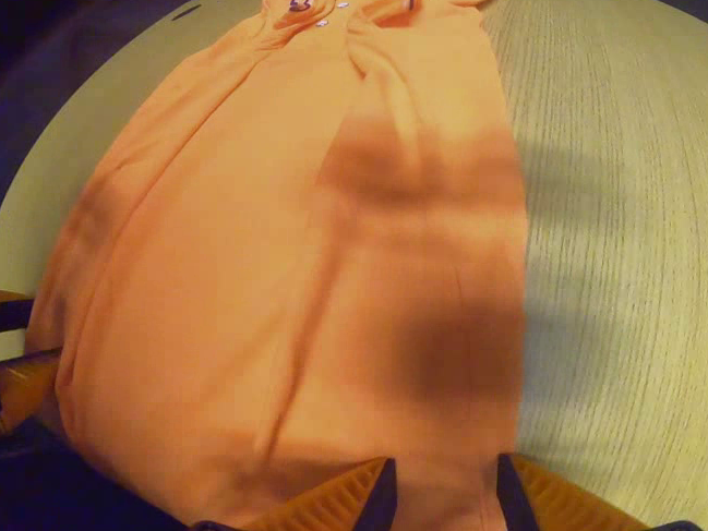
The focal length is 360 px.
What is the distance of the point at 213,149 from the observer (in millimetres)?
174

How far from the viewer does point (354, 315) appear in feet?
0.43

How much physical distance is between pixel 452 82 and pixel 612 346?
164mm

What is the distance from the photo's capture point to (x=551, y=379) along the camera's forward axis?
0.11m

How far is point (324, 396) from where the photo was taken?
127 mm

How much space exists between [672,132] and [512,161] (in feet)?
0.39

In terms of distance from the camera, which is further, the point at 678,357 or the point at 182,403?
the point at 182,403

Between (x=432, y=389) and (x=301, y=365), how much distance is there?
52 millimetres

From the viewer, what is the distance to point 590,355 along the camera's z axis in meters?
0.11

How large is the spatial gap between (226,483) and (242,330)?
0.08 m

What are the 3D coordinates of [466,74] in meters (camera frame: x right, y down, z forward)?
(0.051, -0.120, 0.158)

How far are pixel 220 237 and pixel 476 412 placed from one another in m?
0.14

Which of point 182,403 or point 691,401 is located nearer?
point 691,401

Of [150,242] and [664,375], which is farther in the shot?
[150,242]

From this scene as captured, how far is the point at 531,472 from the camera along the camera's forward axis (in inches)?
3.59

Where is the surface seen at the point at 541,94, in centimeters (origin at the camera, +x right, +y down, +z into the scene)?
(9.2, -11.2, 15.2)

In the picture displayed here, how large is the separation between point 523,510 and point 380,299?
0.10m

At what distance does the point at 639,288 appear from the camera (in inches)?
4.29

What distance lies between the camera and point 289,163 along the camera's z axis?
0.16 meters

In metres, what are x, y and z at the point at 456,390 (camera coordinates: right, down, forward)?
(0.036, 0.052, 0.116)

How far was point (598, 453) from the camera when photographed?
0.09 meters
